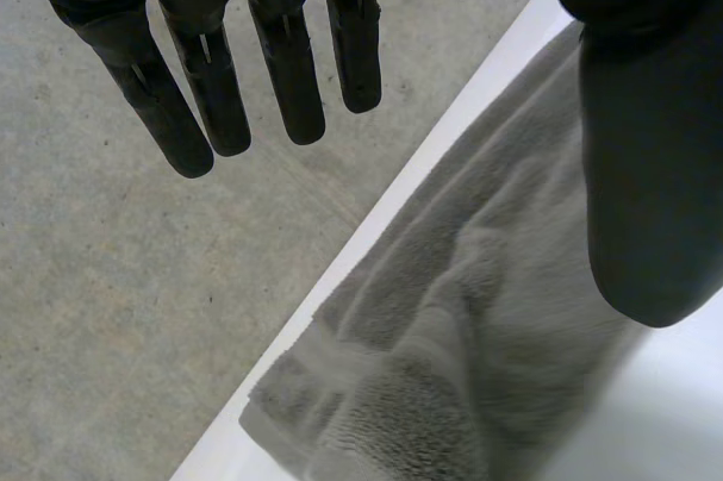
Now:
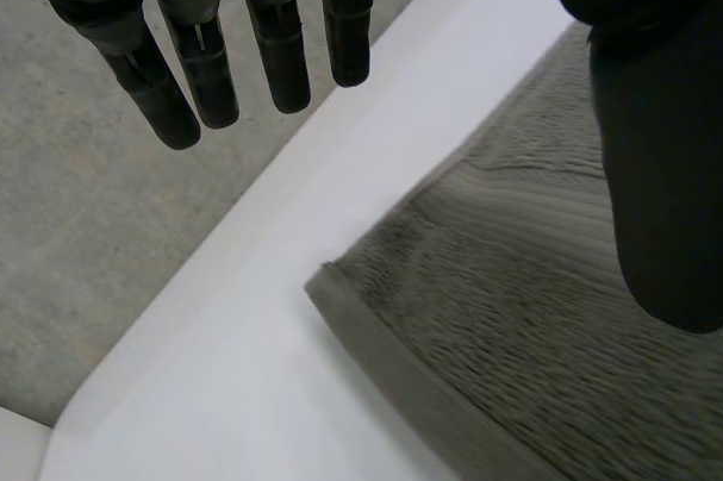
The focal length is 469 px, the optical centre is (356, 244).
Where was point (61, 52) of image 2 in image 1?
[112, 256]
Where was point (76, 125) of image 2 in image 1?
[121, 312]
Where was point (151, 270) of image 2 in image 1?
[181, 433]
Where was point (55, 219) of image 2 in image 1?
[99, 394]
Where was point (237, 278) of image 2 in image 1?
[255, 445]
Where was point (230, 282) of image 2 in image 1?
[249, 450]
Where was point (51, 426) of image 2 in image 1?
out of view
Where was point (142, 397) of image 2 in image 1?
out of view
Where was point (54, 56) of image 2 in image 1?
[106, 259]
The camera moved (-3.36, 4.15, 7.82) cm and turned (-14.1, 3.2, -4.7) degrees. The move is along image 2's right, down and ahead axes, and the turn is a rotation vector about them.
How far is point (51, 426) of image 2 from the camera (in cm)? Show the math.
Same point in image 1: out of view, so can't triangulate
Estimated depth ≈ 52.6 cm
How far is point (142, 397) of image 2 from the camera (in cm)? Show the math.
Same point in image 1: out of view, so can't triangulate
Estimated depth ≈ 37.2 cm
